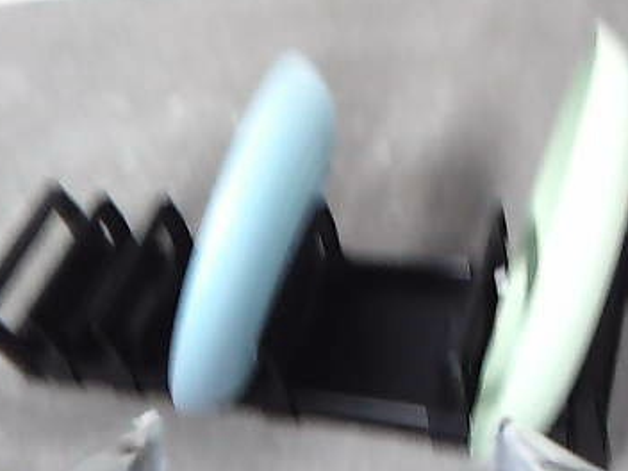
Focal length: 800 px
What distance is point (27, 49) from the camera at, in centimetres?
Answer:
91.2 cm.
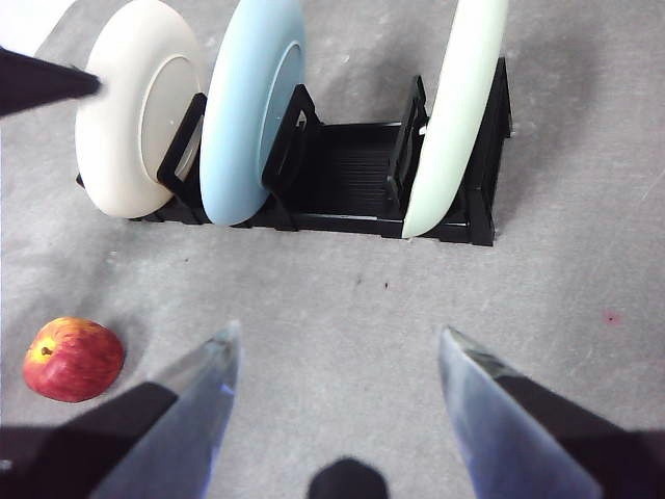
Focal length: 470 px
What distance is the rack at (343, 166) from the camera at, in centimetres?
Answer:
45.4 cm.
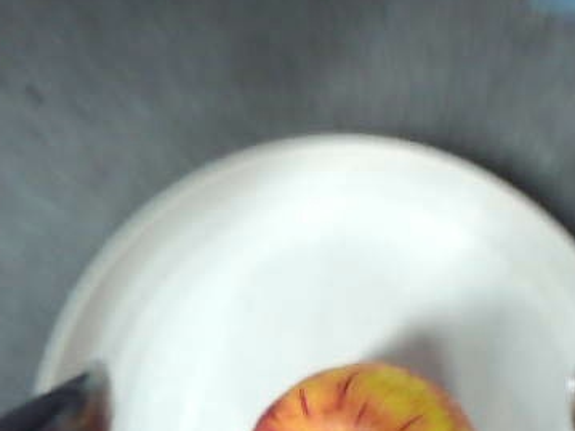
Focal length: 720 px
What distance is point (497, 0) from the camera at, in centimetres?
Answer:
26.7 cm.
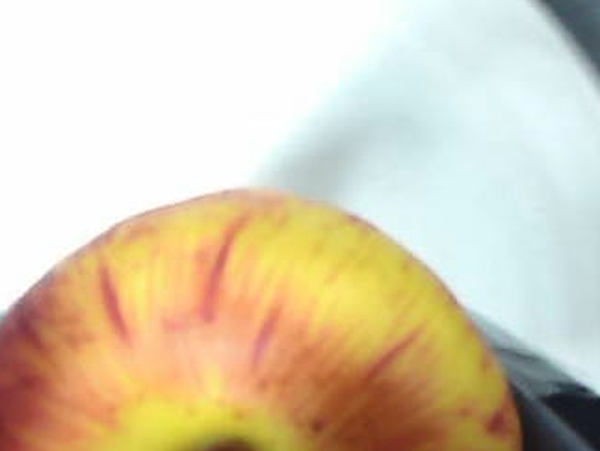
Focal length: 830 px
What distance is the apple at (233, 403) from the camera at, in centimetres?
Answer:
8.4 cm.
